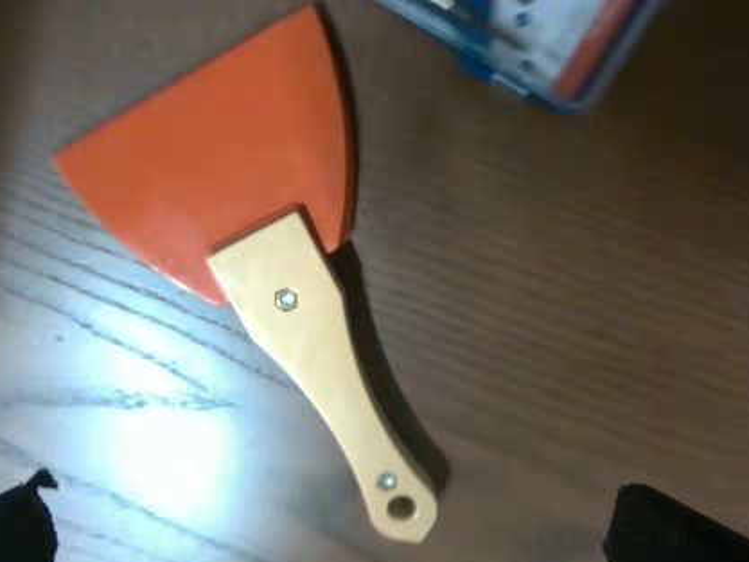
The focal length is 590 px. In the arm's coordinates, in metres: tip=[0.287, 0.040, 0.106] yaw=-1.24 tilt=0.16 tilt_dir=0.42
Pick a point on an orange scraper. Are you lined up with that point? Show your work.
Orange scraper: at (212, 176)
Spot straight below the gripper: (331, 343)
Gap right in the picture ≈ -0.038 m
Gap up in the picture ≈ 0.054 m
Picture right, in the arm's axes = (cos(yaw), sin(yaw)) = (cos(-1.24), sin(-1.24)) = (0.325, -0.946)
Picture up, in the arm's axes = (-sin(yaw), cos(yaw)) = (0.946, 0.325)
Move = gap right × picture right + gap up × picture up = -0.038 × (0.325, -0.946) + 0.054 × (0.946, 0.325) = (0.039, 0.053) m
Goal = tip + move = (0.287, 0.040) + (0.039, 0.053) = (0.326, 0.093) m
Distance to move = √(0.039² + 0.053²) = 0.066 m
Lined up (within 0.02 m)? 0.066 ≥ 0.02, so no
